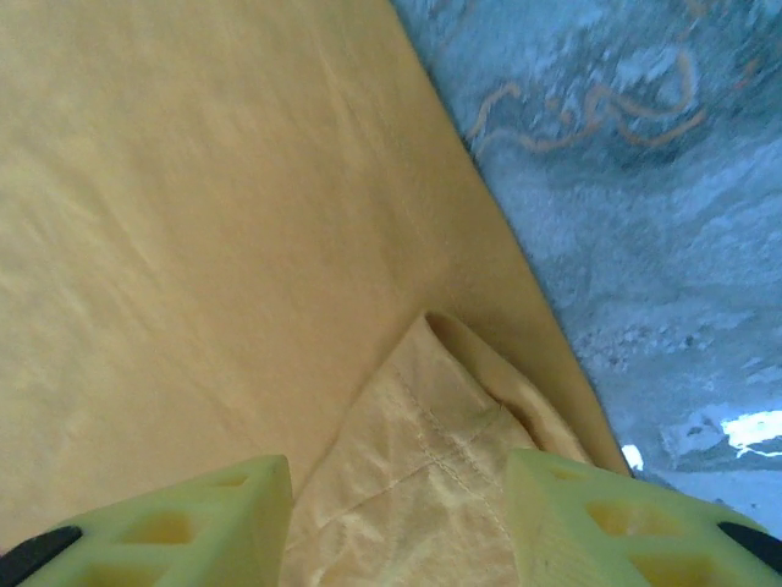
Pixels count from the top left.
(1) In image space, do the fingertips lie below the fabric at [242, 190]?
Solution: Yes.
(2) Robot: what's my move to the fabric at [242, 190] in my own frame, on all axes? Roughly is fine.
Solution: You'd move 2 inches left, 1 inch up and 3 inches forward.
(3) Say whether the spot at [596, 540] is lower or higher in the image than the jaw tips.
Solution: In the image, the spot at [596, 540] appears lower than the jaw tips.
